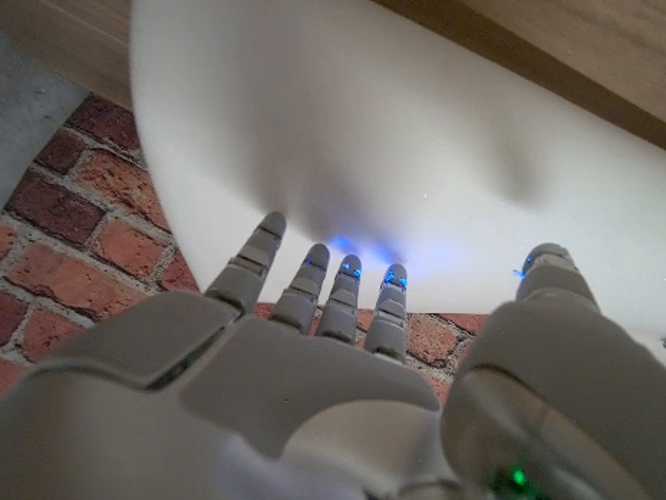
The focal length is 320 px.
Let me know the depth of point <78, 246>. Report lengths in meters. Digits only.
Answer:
0.466
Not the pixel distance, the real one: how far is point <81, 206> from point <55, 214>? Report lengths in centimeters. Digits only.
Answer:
3.1
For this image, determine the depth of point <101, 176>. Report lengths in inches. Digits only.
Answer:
19.1
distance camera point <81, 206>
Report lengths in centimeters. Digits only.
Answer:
47.5
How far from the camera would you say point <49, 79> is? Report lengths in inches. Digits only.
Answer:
21.8
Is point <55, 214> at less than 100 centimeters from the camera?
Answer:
yes
